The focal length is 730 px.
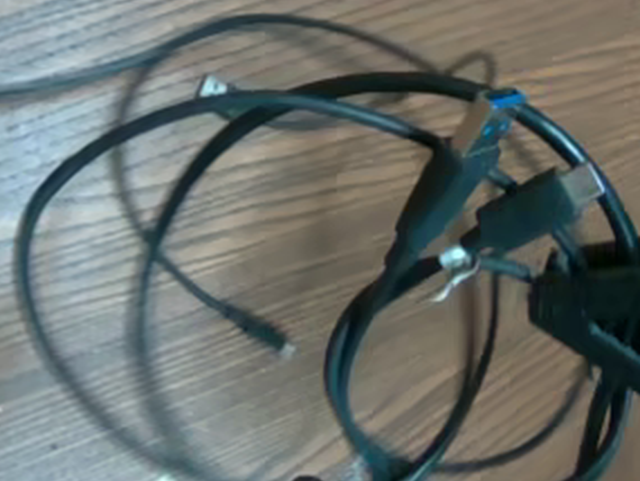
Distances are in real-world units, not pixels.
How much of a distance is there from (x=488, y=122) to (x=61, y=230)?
0.767 feet

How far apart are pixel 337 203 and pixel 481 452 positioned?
0.187m

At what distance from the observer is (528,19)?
18.55 inches

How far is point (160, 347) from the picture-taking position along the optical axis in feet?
1.196

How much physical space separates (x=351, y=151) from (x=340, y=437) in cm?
16.1

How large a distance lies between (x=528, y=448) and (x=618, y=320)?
327 mm

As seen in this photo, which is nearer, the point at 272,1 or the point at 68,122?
the point at 68,122

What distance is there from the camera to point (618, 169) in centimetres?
51.0

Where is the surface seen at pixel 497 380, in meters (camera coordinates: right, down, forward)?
(0.114, 0.090, 0.462)

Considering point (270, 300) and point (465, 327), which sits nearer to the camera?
point (270, 300)

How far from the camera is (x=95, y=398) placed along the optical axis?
1.150 ft

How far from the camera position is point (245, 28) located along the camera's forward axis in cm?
38.3

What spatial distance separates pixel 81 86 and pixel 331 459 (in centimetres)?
23.7

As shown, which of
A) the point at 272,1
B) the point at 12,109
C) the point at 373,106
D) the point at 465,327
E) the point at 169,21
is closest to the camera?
the point at 12,109

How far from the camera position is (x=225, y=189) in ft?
1.244

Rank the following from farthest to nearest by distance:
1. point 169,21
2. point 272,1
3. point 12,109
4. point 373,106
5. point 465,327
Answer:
point 465,327 > point 373,106 > point 272,1 > point 169,21 > point 12,109

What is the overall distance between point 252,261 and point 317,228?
0.139ft

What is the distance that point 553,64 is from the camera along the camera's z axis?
48.1 centimetres

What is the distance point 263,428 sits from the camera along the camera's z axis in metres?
0.390

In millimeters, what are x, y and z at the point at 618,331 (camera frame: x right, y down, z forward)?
(74, 23, 178)

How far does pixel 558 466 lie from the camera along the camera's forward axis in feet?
1.601

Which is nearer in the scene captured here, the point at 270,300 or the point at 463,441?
the point at 270,300

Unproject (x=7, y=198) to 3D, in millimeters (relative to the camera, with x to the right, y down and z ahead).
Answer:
(-140, -19, 332)
